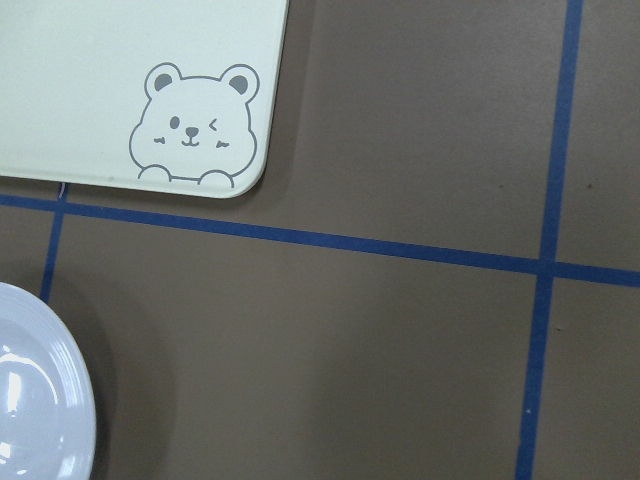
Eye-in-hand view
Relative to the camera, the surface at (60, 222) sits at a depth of 40.5 cm.
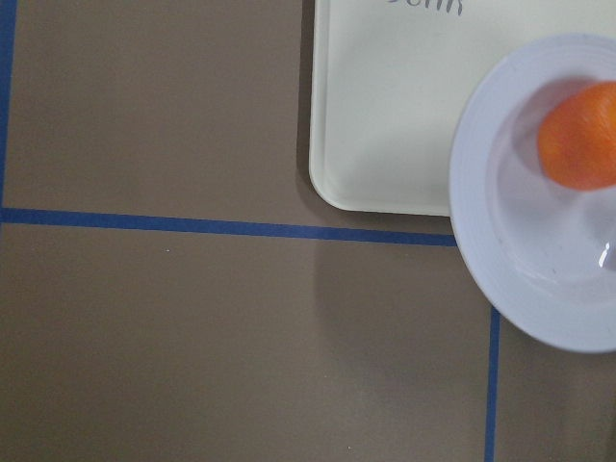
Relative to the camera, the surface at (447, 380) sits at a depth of 39.0 cm.
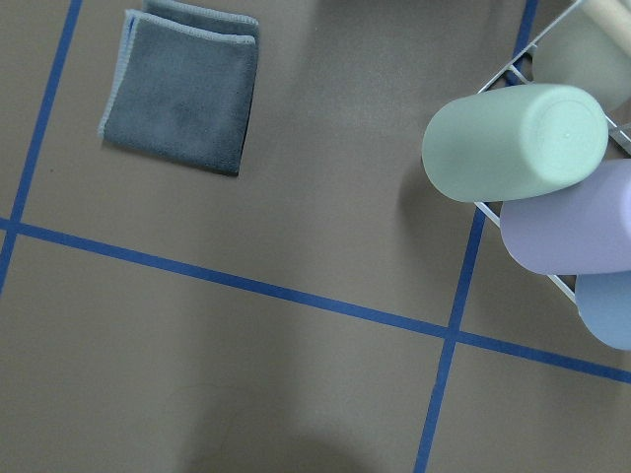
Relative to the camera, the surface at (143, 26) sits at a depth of 39.8 cm.
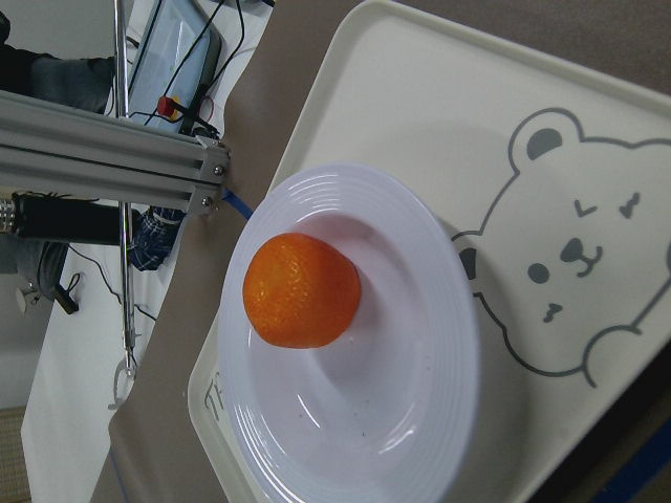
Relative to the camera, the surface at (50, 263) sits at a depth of 133.5 cm.
